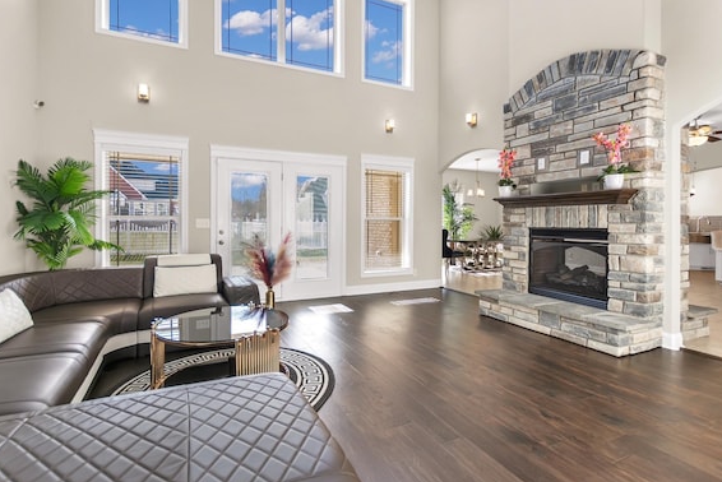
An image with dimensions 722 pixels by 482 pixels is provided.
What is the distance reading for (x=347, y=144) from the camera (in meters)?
6.08

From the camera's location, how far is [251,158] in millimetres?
5391

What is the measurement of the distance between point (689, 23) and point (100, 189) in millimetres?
6596

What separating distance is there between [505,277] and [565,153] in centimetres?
174

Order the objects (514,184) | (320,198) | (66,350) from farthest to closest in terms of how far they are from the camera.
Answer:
(320,198) > (514,184) > (66,350)

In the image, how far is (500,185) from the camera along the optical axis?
197 inches

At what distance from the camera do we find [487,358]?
343cm

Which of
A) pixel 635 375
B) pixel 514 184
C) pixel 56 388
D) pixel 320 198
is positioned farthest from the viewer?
pixel 320 198

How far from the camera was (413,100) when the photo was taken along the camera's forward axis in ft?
21.6

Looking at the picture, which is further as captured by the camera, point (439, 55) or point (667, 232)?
point (439, 55)

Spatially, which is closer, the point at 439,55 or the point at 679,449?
the point at 679,449

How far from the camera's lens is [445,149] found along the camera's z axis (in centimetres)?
667

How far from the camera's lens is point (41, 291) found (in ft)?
11.2

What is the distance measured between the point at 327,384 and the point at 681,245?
3.65 meters

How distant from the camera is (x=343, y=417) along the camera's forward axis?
240 centimetres

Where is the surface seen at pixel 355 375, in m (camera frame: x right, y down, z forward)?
(-0.05, 1.07, 3.04)

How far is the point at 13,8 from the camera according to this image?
12.1 feet

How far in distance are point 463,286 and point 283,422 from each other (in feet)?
20.1

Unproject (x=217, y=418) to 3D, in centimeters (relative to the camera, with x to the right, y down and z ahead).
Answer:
(-50, 62, 132)

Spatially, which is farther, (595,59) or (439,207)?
(439,207)

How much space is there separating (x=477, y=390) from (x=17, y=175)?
4.84 meters

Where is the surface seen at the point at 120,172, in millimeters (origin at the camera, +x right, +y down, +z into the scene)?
(-3067, -874, 4709)

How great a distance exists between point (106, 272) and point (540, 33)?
5761 millimetres
